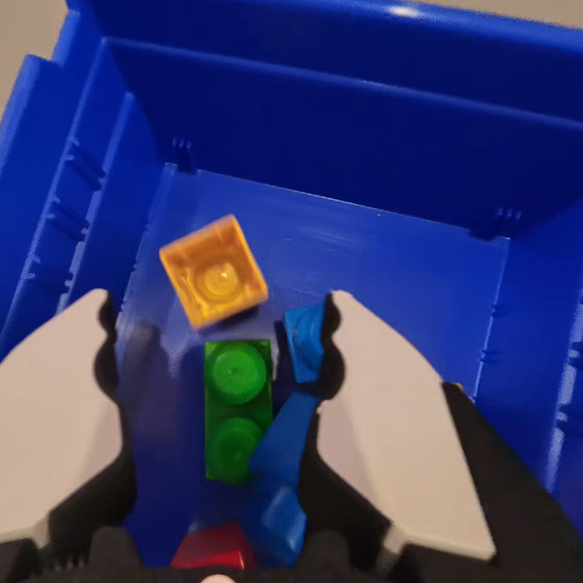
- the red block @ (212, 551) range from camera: 15.7 cm.
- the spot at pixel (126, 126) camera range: 17.5 cm.
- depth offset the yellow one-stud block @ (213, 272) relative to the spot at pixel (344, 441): 7.8 cm.
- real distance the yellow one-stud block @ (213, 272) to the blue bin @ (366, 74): 8.5 cm.
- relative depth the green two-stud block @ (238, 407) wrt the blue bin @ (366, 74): 2.4 cm.
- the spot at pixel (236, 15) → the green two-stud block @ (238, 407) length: 14.5 cm.
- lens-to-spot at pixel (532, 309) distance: 19.6 cm.
